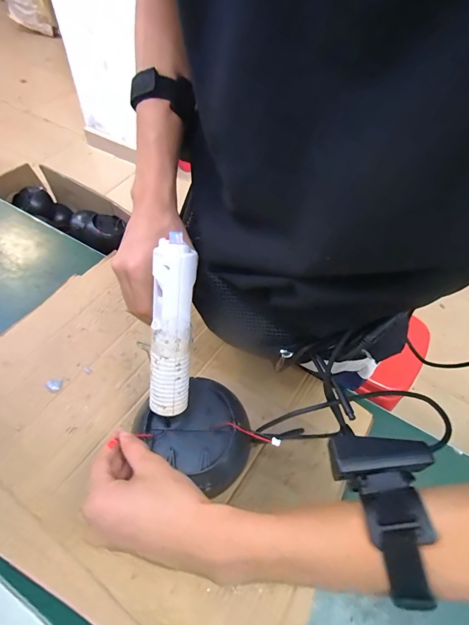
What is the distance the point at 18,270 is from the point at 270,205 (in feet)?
1.65

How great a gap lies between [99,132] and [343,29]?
2.06 metres

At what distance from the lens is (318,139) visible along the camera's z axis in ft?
0.66

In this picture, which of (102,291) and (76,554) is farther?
(102,291)

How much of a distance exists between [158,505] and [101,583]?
7.09 inches

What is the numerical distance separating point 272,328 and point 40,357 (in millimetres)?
345

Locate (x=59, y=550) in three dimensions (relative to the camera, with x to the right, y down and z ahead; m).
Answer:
(-0.179, 0.244, 0.347)

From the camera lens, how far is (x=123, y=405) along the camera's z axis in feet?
1.47

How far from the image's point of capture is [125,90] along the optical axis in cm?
171.2

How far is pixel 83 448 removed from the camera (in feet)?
1.37

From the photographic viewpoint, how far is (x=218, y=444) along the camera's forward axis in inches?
14.13

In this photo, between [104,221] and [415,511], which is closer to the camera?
[415,511]

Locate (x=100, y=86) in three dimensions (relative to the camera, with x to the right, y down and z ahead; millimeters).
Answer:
(-655, -1104, 1657)

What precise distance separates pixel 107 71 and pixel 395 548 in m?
2.04

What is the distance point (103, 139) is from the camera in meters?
1.86

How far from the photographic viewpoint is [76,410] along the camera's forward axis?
44.5cm

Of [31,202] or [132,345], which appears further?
[31,202]

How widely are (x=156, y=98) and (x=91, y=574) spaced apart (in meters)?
0.48

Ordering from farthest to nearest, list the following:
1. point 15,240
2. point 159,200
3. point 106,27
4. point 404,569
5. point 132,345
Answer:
point 106,27 → point 15,240 → point 132,345 → point 159,200 → point 404,569

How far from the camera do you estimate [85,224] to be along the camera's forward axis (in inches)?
40.33

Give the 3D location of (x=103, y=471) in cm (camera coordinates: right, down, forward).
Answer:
(-10.3, 12.5, 26.7)

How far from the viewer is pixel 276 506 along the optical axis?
1.314ft

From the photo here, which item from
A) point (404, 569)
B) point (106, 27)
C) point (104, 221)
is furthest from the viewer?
point (106, 27)
